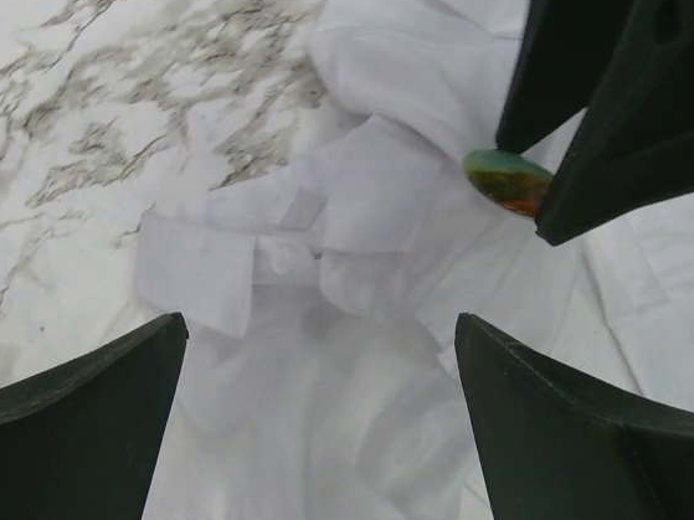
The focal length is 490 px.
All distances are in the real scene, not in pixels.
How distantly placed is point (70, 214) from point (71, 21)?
13.3 cm

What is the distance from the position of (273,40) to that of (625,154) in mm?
264

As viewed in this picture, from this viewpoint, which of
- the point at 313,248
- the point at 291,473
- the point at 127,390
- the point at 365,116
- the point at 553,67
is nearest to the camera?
the point at 127,390

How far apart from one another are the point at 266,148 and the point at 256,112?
2.6 centimetres

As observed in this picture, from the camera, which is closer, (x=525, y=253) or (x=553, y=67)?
(x=553, y=67)

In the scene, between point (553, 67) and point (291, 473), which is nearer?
point (553, 67)

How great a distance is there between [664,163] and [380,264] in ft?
0.567

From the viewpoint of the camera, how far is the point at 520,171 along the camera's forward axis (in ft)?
0.556

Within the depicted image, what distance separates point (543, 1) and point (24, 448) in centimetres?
17.0

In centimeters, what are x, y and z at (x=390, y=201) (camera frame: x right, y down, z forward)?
(2.6, -3.5, 29.5)

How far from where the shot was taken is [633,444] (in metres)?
0.061

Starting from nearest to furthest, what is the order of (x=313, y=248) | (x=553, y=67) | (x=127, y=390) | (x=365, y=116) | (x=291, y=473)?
(x=127, y=390), (x=553, y=67), (x=291, y=473), (x=313, y=248), (x=365, y=116)

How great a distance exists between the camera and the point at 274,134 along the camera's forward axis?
316 millimetres

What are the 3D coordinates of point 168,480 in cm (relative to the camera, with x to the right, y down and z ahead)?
(-9.9, 12.2, 26.3)

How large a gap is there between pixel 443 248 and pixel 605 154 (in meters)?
0.172

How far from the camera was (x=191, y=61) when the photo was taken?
1.050 feet

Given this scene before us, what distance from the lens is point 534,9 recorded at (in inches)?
6.04

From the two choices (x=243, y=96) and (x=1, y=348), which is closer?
(x=1, y=348)

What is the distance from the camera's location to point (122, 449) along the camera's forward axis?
107 millimetres

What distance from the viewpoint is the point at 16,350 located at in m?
0.271

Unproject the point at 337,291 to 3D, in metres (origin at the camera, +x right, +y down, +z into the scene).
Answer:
(-0.006, 0.018, 0.287)

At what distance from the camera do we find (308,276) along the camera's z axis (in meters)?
0.293

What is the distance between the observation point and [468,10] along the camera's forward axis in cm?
35.1
